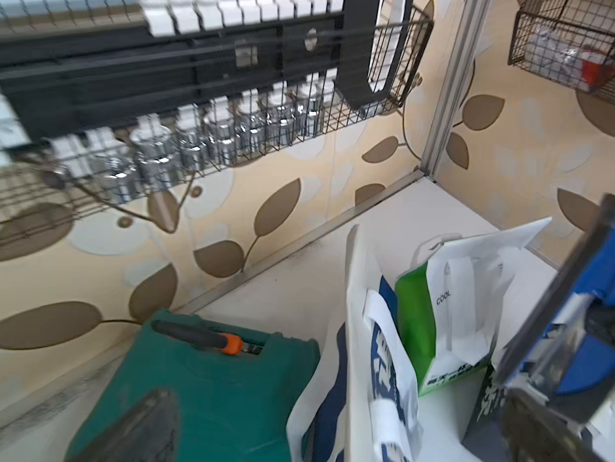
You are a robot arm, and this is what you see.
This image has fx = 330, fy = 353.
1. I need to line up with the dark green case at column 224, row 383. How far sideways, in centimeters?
It comes to 13.7 centimeters to the left.
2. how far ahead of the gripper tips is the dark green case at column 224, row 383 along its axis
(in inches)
Approx. 8.2 inches.
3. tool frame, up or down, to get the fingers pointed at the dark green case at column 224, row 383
You'd move down.
